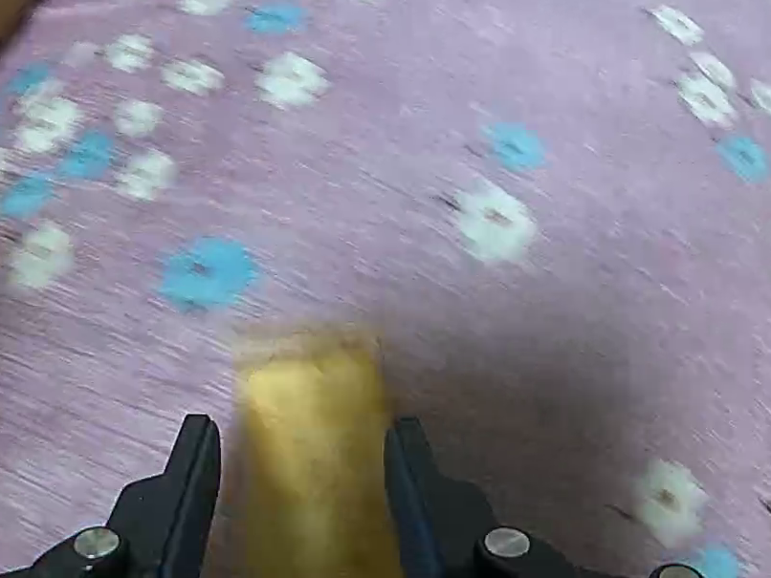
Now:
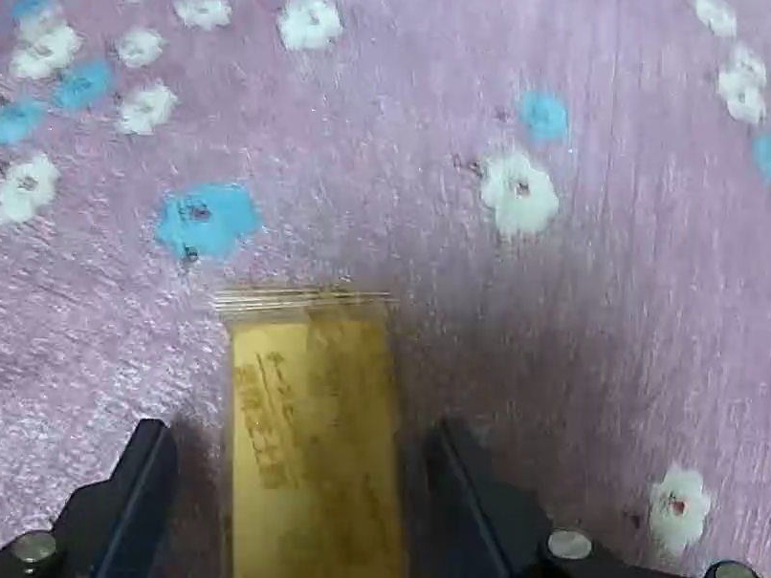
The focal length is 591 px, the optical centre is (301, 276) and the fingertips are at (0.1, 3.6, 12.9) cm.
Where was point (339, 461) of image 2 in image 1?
[342, 485]
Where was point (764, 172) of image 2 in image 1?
[734, 171]
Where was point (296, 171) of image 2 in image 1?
[287, 221]
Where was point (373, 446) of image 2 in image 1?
[372, 469]
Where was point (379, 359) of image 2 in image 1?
[373, 389]
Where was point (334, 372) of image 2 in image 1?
[333, 403]
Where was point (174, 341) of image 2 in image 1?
[186, 387]
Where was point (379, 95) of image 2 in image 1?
[359, 142]
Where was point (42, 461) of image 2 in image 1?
[74, 505]
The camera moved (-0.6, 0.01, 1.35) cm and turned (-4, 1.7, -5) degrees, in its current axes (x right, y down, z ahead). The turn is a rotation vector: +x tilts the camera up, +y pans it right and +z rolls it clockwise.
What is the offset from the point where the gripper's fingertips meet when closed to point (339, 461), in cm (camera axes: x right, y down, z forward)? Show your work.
Same point in image 1: (342, 485)
Lens distortion: small
Without the rotation = (342, 485) rotated by (4, -1.7, 5) degrees = (308, 441)
Shift in x = 308 - 339 = -31 px
Pixels from centre = 308 - 301 = 7 px
Depth = (focal length * move right - pixels from centre * move ahead) / shift = (591 * (-0.6) - 7 * 1.35) / (-31) = (-354.6 - 9.45) / (-31) = -364.05 / (-31) = 11.7 cm
Right of the camera = (x - centre x) * depth / focal length = (339 - 301) * 11.7 / 591 = 0.8 cm
Down from the camera = (y - centre y) * depth / focal length = (461 - 276) * 11.7 / 591 = 3.7 cm
From the fingertips = (right, down, depth) - fingertips = (0.8, 3.7, 11.7) - (0.1, 3.6, 12.9) = (0.7, 0.1, -1.2) cm
Between the fingers? yes
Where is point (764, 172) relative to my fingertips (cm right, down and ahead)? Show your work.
Same point in image 1: (734, 171)
Lens distortion: too large to triangulate
Depth ~ 14.7 cm
Right of the camera ~ 15.2 cm
Down from the camera ~ -3.4 cm
From the fingertips = (right, down, depth) - fingertips = (15.2, -3.4, 14.7) - (0.1, 3.6, 12.9) = (15.1, -7.0, 1.8) cm
Between the fingers? no
